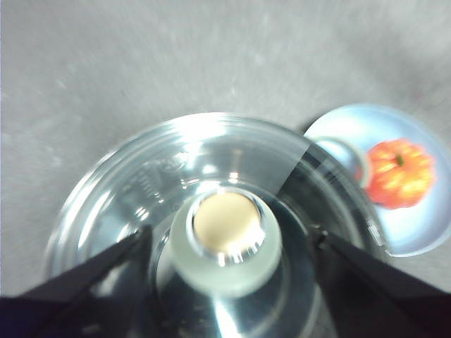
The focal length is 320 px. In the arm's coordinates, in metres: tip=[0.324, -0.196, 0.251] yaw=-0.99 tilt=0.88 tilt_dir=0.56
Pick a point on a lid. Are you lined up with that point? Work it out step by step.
Lid: pixel (127, 204)
Going straight down, the gripper lands at: (228, 265)
Gap right in the picture ≈ -0.085 m
Gap up in the picture ≈ 0.070 m
Picture right, in the arm's axes = (cos(yaw), sin(yaw)) = (cos(-0.99), sin(-0.99)) = (0.549, -0.836)
Picture up, in the arm's axes = (-sin(yaw), cos(yaw)) = (0.836, 0.549)
Move = gap right × picture right + gap up × picture up = -0.085 × (0.549, -0.836) + 0.070 × (0.836, 0.549) = (0.012, 0.109) m
New position = tip + move = (0.324, -0.196) + (0.012, 0.109) = (0.336, -0.087) m
Distance to move = √(0.012² + 0.109²) = 0.110 m
Lined up (within 0.02 m)? 0.110 ≥ 0.02, so no
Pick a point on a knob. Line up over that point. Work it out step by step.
Knob: pixel (227, 233)
Going straight down, the gripper lands at: (228, 265)
Gap right in the picture ≈ 0.000 m
Gap up in the picture ≈ 0.016 m
Picture right, in the arm's axes = (cos(yaw), sin(yaw)) = (cos(-0.99), sin(-0.99)) = (0.549, -0.836)
Picture up, in the arm's axes = (-sin(yaw), cos(yaw)) = (0.836, 0.549)
Move = gap right × picture right + gap up × picture up = 0.000 × (0.549, -0.836) + 0.016 × (0.836, 0.549) = (0.013, 0.009) m
New position = tip + move = (0.324, -0.196) + (0.013, 0.009) = (0.337, -0.187) m
Distance to move = √(0.013² + 0.009²) = 0.016 m
Already lined up (within 0.02 m)? 0.016 < 0.02, so yes
